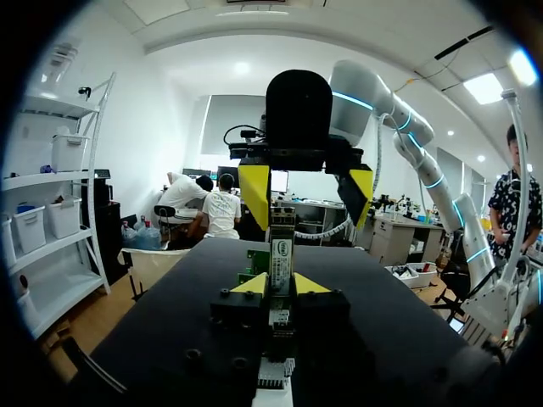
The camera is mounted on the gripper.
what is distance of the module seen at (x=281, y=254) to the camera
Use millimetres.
104 millimetres.

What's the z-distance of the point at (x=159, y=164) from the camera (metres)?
About 2.309 metres from the camera.

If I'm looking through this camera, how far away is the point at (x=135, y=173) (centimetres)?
It's about 177.6 centimetres away.

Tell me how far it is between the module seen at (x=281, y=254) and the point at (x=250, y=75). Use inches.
About 115.9 inches, straight-line.

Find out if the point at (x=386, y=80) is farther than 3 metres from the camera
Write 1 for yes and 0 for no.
0

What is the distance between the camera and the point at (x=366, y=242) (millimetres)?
Looks like 2152 millimetres.

